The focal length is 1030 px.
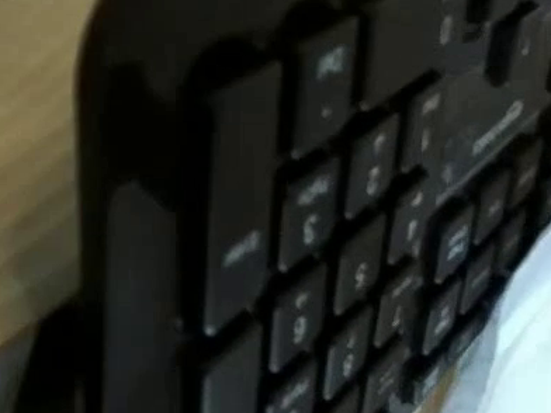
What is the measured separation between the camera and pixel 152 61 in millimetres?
112

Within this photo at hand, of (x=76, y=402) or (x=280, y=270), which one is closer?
(x=76, y=402)

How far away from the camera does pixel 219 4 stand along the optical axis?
119 millimetres

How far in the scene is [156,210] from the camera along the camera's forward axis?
4.86 inches

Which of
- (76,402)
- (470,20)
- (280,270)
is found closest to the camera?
(76,402)

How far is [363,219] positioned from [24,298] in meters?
0.065

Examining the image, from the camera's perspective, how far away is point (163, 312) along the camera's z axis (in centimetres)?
13.4

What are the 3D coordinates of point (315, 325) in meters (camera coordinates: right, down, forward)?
(0.006, 0.020, 0.170)

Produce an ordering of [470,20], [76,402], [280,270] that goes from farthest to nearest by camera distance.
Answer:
[470,20] → [280,270] → [76,402]

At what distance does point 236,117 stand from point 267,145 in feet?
0.035

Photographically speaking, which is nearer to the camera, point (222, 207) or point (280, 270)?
point (222, 207)

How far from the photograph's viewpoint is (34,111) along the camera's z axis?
135mm

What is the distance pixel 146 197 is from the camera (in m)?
0.121

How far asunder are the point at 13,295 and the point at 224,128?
0.035 m

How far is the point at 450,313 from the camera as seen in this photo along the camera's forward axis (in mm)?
237

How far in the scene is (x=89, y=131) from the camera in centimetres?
11.1

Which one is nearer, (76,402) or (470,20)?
(76,402)

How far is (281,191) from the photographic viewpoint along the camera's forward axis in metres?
0.144

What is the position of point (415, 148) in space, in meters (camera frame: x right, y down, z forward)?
(0.024, -0.010, 0.179)

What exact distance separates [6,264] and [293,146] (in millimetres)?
41

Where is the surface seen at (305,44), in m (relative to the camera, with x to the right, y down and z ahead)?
(0.004, -0.021, 0.132)

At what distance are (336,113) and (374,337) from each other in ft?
0.215

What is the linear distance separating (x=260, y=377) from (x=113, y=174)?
0.197 ft
